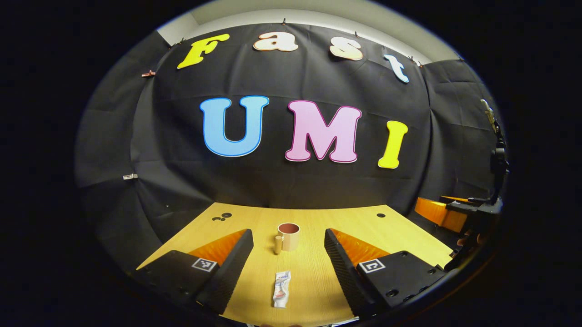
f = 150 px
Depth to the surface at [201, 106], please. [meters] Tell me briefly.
From the viewpoint of this photo, the surface at [201, 106] is 0.549 m away.

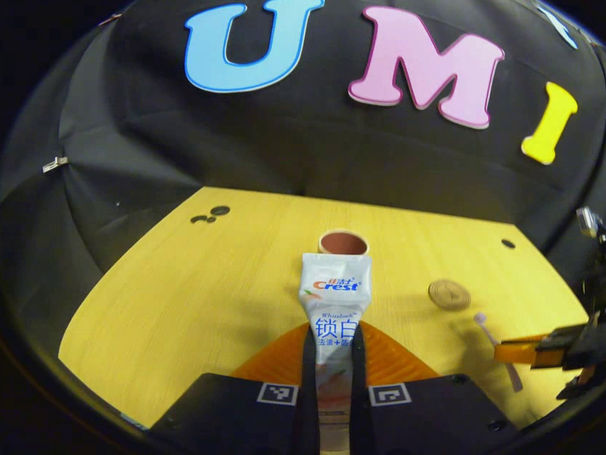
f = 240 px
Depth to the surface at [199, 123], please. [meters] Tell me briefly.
From the viewpoint of this photo, the surface at [199, 123] is 0.501 m away.

